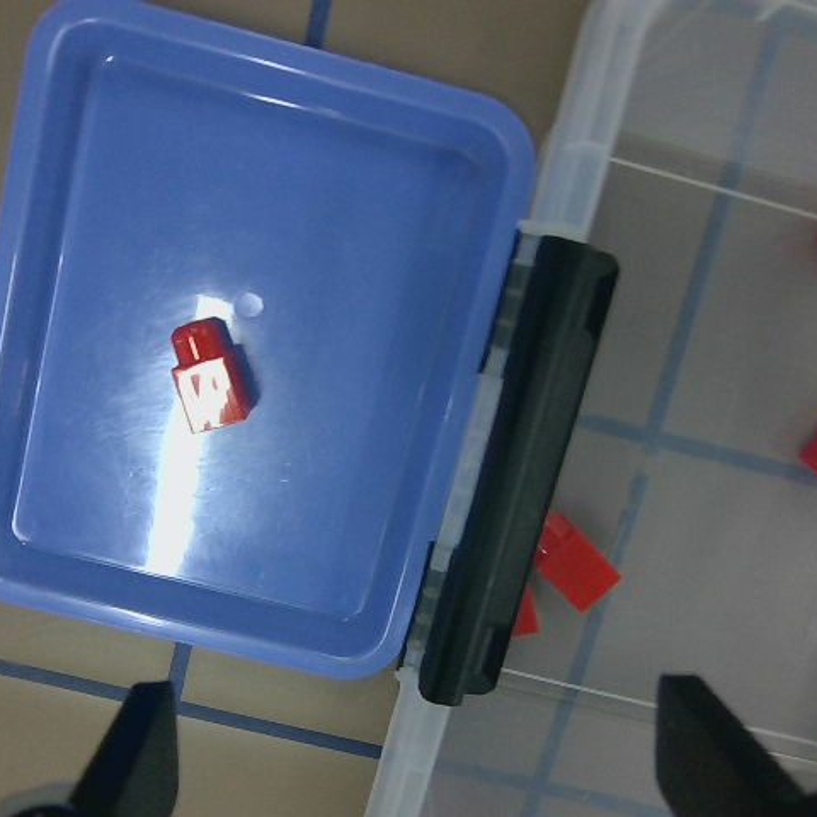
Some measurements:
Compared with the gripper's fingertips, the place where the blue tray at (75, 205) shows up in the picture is higher.
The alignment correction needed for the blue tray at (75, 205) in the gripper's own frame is 164 mm left and 139 mm up.
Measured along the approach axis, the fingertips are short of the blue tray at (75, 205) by 287 mm.
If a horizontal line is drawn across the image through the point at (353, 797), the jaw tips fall above it.
